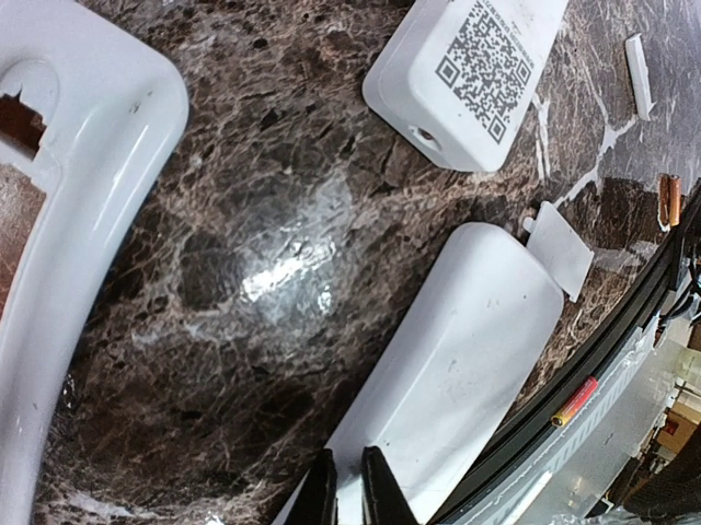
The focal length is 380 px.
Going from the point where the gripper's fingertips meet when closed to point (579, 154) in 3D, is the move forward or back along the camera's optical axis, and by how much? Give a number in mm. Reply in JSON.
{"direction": "forward", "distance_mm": 43}

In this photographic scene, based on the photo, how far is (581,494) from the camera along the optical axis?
1.068 ft

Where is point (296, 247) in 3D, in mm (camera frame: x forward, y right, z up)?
(86, -10, 4)

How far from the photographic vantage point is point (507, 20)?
73 millimetres

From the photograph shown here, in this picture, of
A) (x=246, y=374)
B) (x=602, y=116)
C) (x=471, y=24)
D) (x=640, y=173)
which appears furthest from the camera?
(x=640, y=173)

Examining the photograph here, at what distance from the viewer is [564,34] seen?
0.379ft

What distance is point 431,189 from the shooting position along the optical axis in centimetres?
10.1

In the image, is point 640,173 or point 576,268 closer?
point 576,268

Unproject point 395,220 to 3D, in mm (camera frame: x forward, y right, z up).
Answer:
(98, 14, 11)

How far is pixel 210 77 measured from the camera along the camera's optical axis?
2.65 inches

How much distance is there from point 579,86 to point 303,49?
0.413 ft

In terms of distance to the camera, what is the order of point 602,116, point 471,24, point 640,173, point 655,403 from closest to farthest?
point 471,24 < point 602,116 < point 640,173 < point 655,403

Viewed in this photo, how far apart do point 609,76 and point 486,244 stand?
138 mm

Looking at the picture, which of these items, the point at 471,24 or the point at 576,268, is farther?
the point at 576,268

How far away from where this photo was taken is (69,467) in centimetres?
7.0

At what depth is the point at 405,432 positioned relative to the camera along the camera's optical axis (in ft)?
0.32

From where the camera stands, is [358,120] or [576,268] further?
[576,268]

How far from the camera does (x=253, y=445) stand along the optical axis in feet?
0.31

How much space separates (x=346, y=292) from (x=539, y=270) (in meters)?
0.06

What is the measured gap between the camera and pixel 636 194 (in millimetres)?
181

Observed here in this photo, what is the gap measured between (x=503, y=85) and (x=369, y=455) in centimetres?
9.5

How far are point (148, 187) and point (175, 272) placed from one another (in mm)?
25

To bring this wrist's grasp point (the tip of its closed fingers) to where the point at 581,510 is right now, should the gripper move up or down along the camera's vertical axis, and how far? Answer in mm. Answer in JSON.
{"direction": "down", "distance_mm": 297}

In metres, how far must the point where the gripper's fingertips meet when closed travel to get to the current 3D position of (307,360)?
0.03

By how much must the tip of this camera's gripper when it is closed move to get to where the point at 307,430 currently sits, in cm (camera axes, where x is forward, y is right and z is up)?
(1.0, -1.2, 0.5)

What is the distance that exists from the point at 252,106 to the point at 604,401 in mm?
312

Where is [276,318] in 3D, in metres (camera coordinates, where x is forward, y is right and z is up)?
(0.089, -0.015, -0.013)
